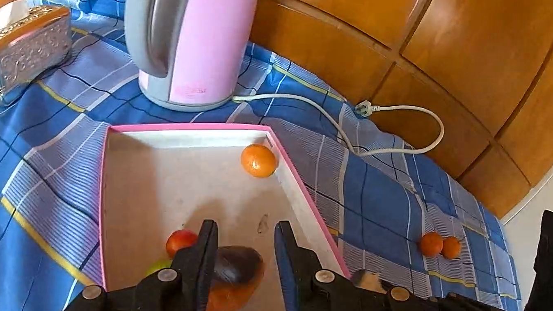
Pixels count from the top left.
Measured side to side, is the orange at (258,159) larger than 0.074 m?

no

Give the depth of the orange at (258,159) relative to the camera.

0.258 m

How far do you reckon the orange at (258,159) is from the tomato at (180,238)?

0.119 m

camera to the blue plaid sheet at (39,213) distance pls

0.160 m

